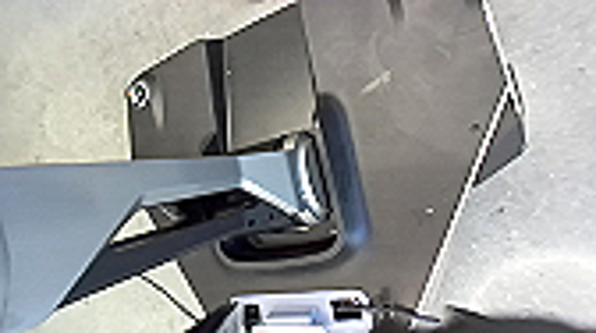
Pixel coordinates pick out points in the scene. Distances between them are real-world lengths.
- the spot at x=455, y=217 distance from the spot at x=374, y=108: 16.7 centimetres
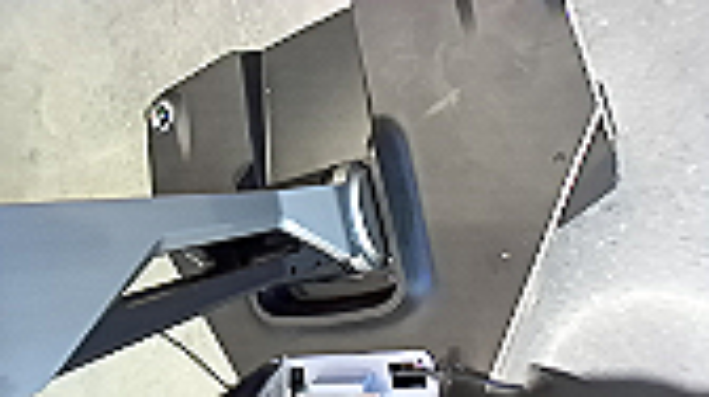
- the spot at x=685, y=171 distance from the spot at x=576, y=65: 35.3 centimetres
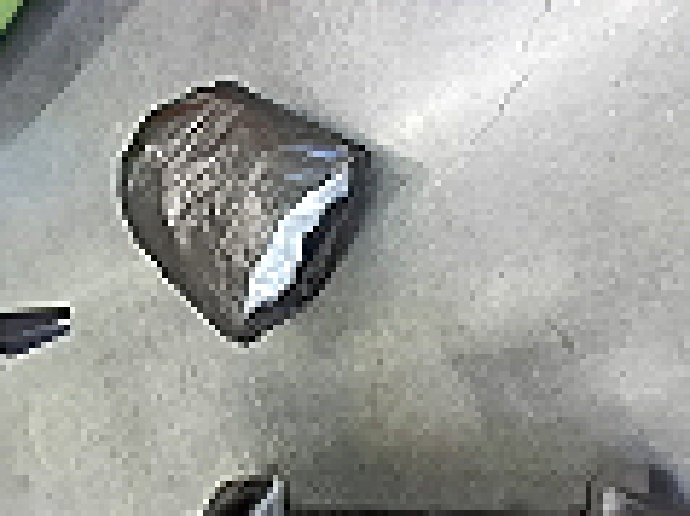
- the spot at x=78, y=466 distance from the spot at x=472, y=43: 125.8 centimetres
